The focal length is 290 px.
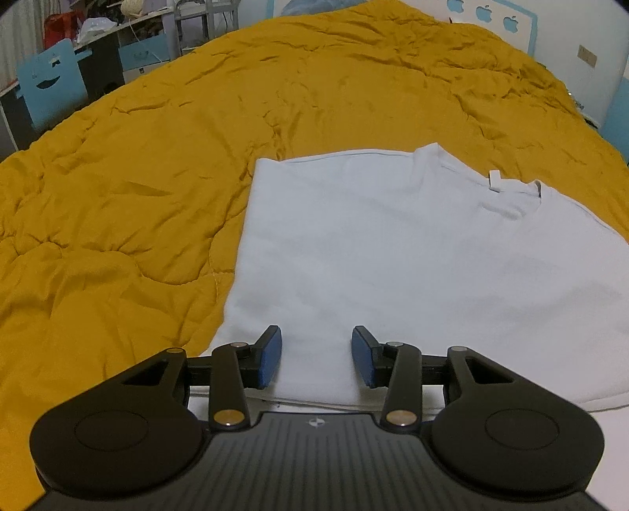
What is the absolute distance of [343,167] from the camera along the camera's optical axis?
10.84 inches

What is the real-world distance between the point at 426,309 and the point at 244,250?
0.133 m

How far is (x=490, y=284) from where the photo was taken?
0.644 ft

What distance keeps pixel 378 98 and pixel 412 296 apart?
1.286 feet

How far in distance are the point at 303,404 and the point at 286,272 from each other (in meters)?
0.090

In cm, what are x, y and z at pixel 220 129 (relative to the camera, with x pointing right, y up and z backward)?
(-12.1, 17.3, -33.4)

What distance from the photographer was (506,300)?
0.614ft

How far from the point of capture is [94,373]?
5.20 inches

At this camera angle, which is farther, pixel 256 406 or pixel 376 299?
pixel 376 299

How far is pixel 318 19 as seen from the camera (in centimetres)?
82.9

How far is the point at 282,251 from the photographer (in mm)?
208

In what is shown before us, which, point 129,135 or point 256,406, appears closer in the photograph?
point 256,406

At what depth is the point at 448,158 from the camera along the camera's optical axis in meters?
0.296

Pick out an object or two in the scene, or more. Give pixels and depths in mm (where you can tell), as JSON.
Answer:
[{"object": "blue chair", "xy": [51, 85]}, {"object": "white T-shirt", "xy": [393, 256], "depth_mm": 211}, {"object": "mustard-yellow quilt", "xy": [138, 157], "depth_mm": 293}]

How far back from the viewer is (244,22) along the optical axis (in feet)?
4.338

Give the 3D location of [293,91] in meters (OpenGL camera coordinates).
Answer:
(-0.037, 0.294, -0.436)

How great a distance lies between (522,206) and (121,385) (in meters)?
0.361

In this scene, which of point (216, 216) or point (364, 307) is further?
point (216, 216)
